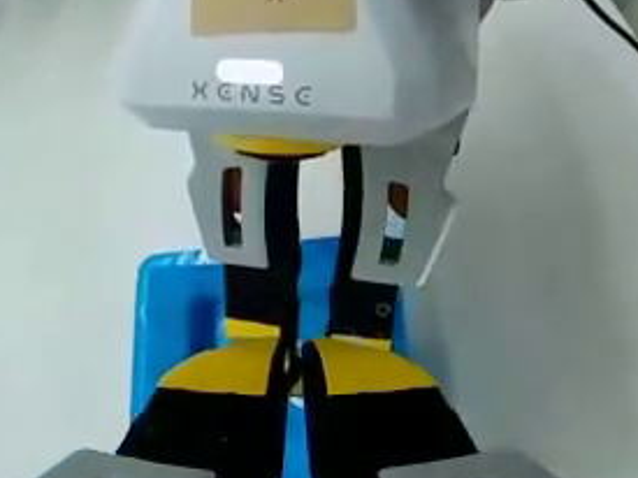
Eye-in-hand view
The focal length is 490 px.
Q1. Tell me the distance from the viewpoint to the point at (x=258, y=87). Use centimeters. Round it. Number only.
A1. 7

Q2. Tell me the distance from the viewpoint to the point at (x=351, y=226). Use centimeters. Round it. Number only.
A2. 16

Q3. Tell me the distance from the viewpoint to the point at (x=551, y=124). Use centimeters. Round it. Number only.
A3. 29

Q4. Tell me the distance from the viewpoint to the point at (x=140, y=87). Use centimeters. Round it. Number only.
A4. 7

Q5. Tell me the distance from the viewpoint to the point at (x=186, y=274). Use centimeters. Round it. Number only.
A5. 24

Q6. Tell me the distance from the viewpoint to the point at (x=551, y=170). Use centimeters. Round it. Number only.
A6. 28

